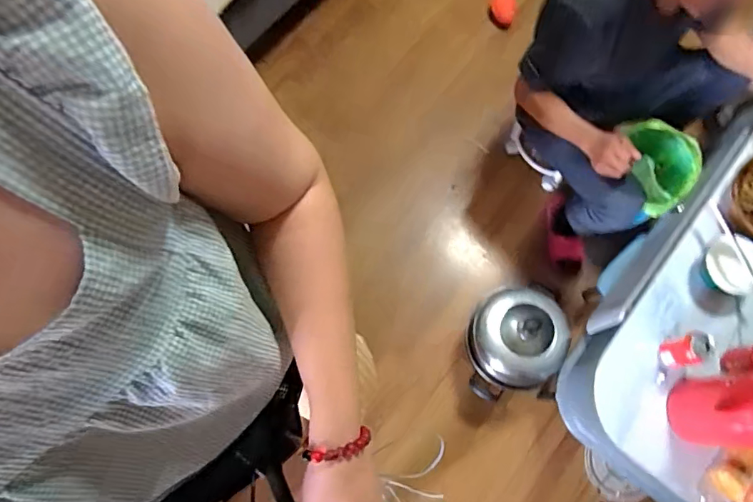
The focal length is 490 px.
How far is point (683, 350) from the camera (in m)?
1.021
